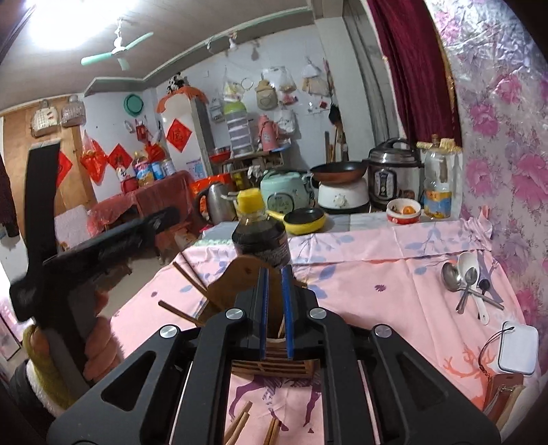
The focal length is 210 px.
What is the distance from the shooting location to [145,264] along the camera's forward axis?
1.906 m

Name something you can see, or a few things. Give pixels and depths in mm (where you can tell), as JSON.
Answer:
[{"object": "holder", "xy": [239, 277], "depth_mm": 266}, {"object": "yellow cap", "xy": [251, 202], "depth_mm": 264}, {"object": "white ladle", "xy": [465, 262]}, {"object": "brown wallet", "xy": [503, 393]}, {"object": "white case", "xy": [517, 348]}]

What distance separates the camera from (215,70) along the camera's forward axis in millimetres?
2165

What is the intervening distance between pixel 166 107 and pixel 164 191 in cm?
128.2

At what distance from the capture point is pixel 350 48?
155.3 cm

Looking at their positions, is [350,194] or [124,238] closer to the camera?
[124,238]

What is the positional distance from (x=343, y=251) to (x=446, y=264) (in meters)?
0.278

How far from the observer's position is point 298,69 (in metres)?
1.954

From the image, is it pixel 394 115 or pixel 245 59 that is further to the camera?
pixel 245 59

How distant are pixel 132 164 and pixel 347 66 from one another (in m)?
2.344

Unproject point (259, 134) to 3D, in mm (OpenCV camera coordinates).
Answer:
(-154, -880, 2057)

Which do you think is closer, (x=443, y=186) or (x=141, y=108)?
(x=443, y=186)

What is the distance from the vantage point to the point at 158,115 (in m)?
2.552

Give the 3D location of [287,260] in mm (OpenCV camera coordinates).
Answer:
(17, 56, 277)

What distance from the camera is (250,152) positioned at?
215.5cm

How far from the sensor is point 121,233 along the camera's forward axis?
0.375 feet

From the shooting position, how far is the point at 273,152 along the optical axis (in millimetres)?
2103

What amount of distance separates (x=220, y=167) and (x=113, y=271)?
182.5 cm
